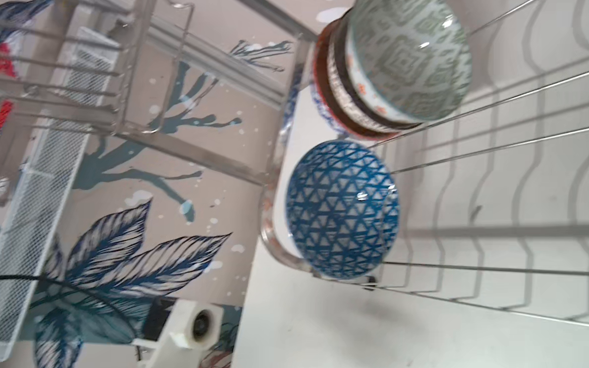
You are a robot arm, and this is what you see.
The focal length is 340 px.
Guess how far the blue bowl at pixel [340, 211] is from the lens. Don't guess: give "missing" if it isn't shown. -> 13.4 inches.
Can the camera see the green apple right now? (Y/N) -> N.
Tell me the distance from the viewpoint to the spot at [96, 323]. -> 24.6 inches.
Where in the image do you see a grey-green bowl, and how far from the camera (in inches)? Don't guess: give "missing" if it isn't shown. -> [410, 50], 12.5 inches
